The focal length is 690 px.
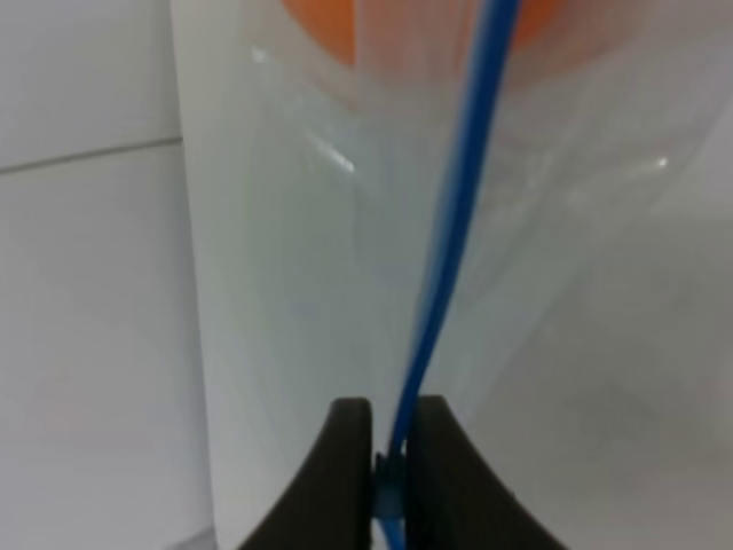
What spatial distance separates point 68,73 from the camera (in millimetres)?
404

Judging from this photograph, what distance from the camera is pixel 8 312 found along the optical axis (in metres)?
0.478

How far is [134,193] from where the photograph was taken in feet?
1.391

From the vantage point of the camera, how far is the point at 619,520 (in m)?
0.220

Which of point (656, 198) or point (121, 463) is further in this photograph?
point (121, 463)

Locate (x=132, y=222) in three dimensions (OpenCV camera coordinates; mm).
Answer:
(-149, -35, 433)

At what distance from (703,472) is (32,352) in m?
0.441

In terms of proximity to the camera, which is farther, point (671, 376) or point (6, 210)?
point (6, 210)

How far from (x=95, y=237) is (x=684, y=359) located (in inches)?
14.55

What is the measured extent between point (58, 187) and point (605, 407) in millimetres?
364

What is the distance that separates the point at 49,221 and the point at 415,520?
0.413 meters

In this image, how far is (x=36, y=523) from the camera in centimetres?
52.7

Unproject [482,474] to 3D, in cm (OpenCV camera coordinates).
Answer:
(1.5, 2.6, 9.3)

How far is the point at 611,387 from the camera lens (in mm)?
210

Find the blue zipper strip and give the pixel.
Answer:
[459, 218]

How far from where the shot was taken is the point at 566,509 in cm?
23.4

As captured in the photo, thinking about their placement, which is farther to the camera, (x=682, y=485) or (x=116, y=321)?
(x=116, y=321)

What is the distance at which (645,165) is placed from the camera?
18.8 centimetres
